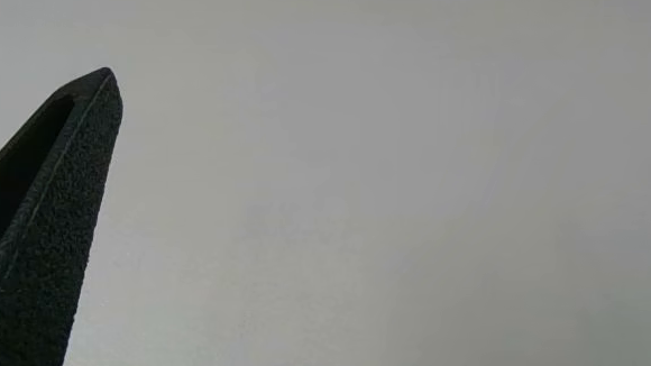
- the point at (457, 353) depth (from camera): 23.6 cm.
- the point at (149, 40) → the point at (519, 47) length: 17.2 cm.
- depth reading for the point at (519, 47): 33.2 cm.
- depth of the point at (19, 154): 9.6 cm.
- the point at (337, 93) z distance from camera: 31.1 cm.
